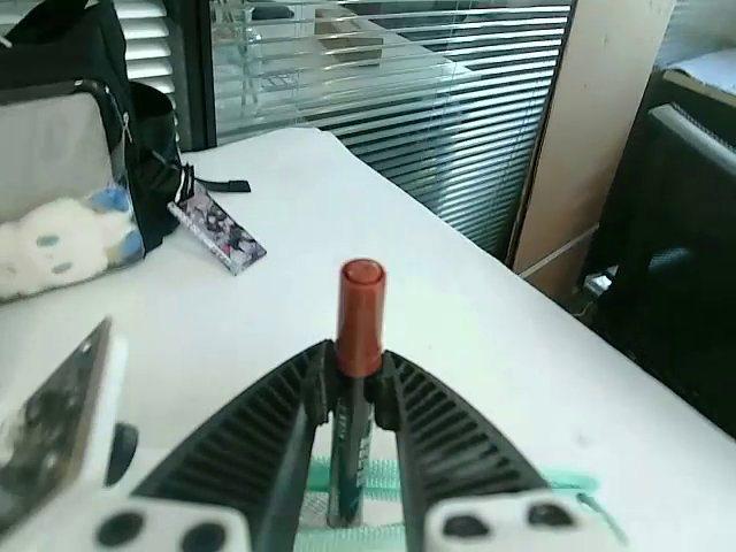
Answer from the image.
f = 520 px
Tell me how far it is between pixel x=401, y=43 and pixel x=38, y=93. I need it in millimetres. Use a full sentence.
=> Going straight from pixel x=401, y=43 to pixel x=38, y=93 covers 625 millimeters.
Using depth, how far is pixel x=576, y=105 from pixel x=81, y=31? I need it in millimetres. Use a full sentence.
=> The straight-line distance between pixel x=576, y=105 and pixel x=81, y=31 is 961 millimeters.
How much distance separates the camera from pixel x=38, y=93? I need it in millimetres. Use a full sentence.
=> Pixel x=38, y=93 appears at a camera distance of 384 millimeters.
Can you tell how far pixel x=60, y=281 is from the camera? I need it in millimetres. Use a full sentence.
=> The z-distance from the camera to pixel x=60, y=281 is 459 millimeters.
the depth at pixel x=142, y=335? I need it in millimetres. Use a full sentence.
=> The camera sees pixel x=142, y=335 at a depth of 447 millimeters.
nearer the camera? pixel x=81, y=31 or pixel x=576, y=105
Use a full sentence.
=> Weighing pixel x=81, y=31 against pixel x=576, y=105 for camera distance, the nearer is pixel x=81, y=31.
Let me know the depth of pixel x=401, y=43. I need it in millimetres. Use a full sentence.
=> Pixel x=401, y=43 has a depth from the camera of 874 millimeters.
